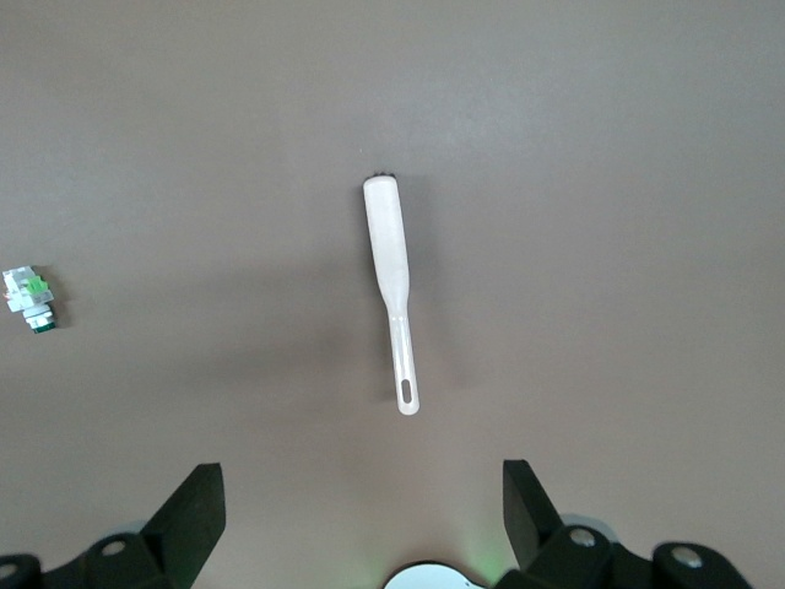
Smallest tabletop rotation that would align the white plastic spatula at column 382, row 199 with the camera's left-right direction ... 82 deg
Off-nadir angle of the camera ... 14 deg
